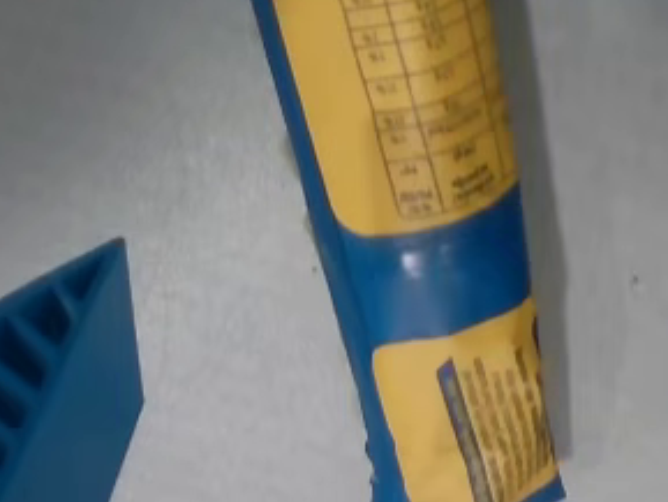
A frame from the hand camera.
The 3D distance between the spot at column 137, row 283 and the spot at column 352, row 355 comes to 0.047 metres.
The extra depth of the spot at column 569, row 401 over the spot at column 458, row 179 is 0.052 metres.
The depth at the spot at column 574, row 82 is 0.256 metres.
In camera coordinates, the spot at column 112, row 165 has a depth of 0.269 metres.
The spot at column 417, row 399 has a depth from the camera of 0.257 metres.
The spot at column 137, row 283 has a depth from the camera of 0.280 metres.
The estimated distance from the spot at column 417, row 399 to the spot at column 574, row 82 is 0.065 metres.
